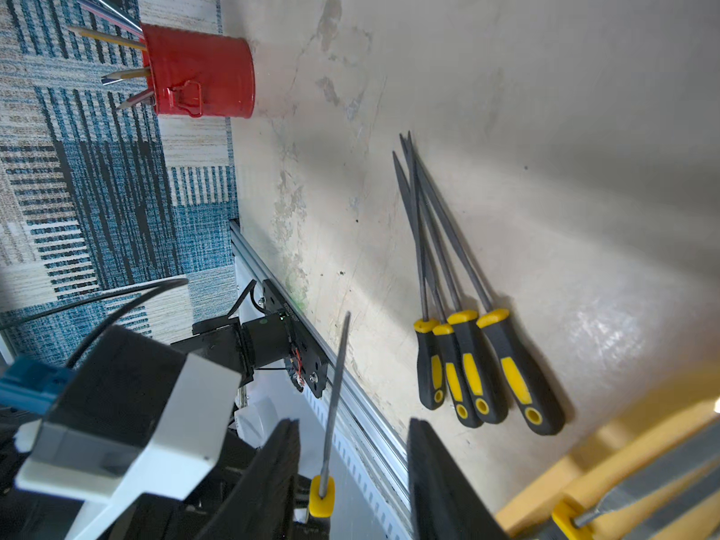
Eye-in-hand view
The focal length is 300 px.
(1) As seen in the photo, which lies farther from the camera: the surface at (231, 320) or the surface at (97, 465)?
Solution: The surface at (231, 320).
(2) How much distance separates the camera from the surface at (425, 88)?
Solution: Approx. 18.5 centimetres.
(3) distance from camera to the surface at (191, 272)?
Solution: Approx. 65.7 centimetres.
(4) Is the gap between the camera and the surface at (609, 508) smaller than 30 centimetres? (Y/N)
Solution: Y.
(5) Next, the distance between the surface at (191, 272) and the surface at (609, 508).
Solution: Approx. 71.5 centimetres.
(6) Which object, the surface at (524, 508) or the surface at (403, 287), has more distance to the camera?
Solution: The surface at (403, 287).
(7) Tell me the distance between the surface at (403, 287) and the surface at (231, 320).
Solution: Approx. 26.5 centimetres.
